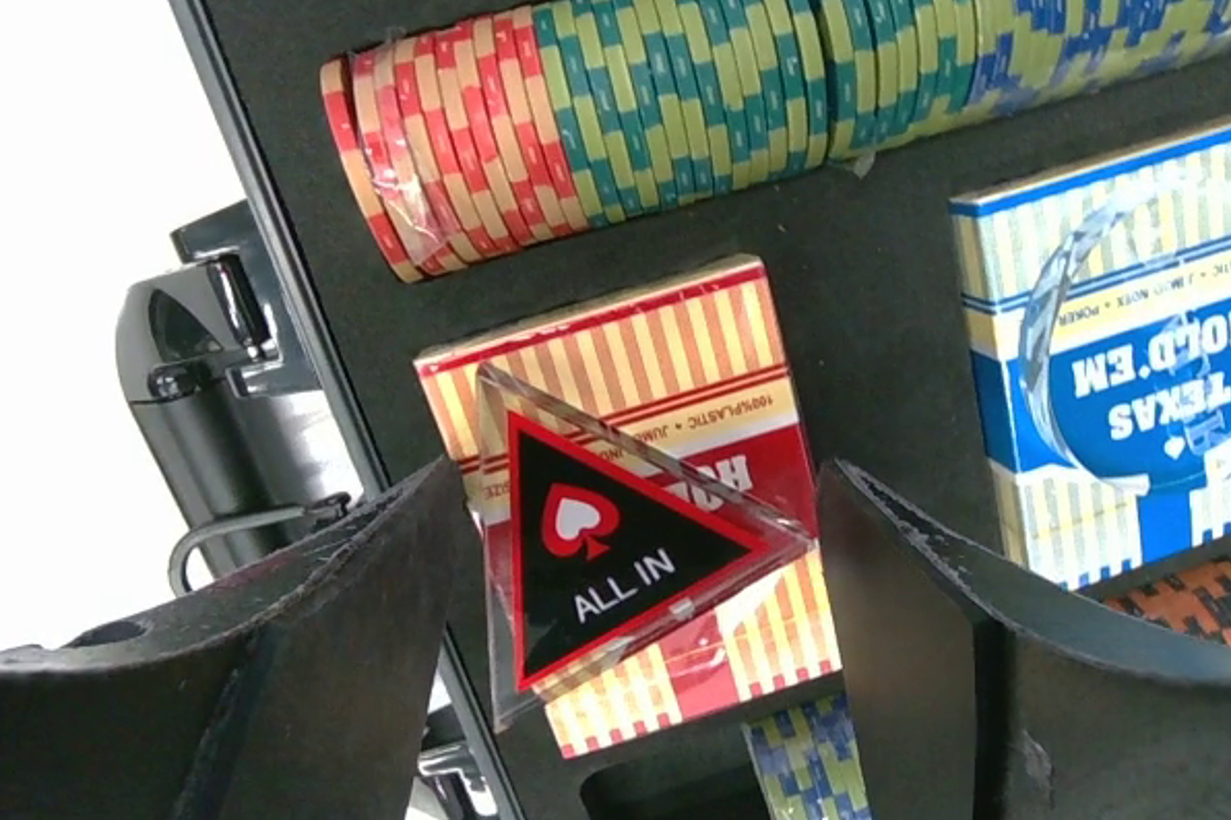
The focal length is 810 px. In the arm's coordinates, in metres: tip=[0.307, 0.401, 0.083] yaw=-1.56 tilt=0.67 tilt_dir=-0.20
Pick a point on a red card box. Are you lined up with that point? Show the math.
Red card box: pixel (620, 341)
Spot straight below the gripper: (640, 480)
Error right in the image ≈ -0.003 m
Error up in the image ≈ 0.025 m
Image right, in the arm's axes = (cos(yaw), sin(yaw)) = (cos(-1.56), sin(-1.56)) = (0.011, -1.000)
Image up, in the arm's axes = (-sin(yaw), cos(yaw)) = (1.000, 0.011)
Move = error right · image right + error up · image up = -0.003 · (0.011, -1.000) + 0.025 · (1.000, 0.011) = (0.025, 0.003) m
Target = tip + move = (0.307, 0.401) + (0.025, 0.003) = (0.332, 0.404) m
Distance to move = √(0.025² + 0.003²) = 0.025 m
Lined up (within 0.02 m)? 0.025 ≥ 0.02, so no
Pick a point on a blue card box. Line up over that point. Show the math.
Blue card box: pixel (1033, 240)
Spot straight below the gripper: (640, 480)
Error right in the image ≈ 0.075 m
Error up in the image ≈ 0.043 m
Image right, in the arm's axes = (cos(yaw), sin(yaw)) = (cos(-1.56), sin(-1.56)) = (0.011, -1.000)
Image up, in the arm's axes = (-sin(yaw), cos(yaw)) = (1.000, 0.011)
Move = error right · image right + error up · image up = 0.075 · (0.011, -1.000) + 0.043 · (1.000, 0.011) = (0.044, -0.075) m
Target = tip + move = (0.307, 0.401) + (0.044, -0.075) = (0.351, 0.326) m
Distance to move = √(0.044² + (-0.075)²) = 0.087 m
Already lined up (within 0.02 m)? 0.087 ≥ 0.02, so no
